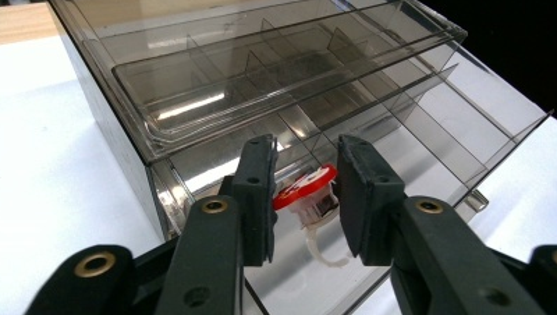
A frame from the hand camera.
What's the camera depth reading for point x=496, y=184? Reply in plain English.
Approximately 10.9 inches.

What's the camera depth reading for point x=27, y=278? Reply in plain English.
Approximately 6.5 inches.

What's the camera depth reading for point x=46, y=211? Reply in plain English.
Approximately 7.4 inches.

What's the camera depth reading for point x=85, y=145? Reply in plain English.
Approximately 8.7 inches.

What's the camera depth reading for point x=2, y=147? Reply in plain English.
Approximately 8.2 inches.

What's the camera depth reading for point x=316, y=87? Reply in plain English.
Approximately 5.7 inches.

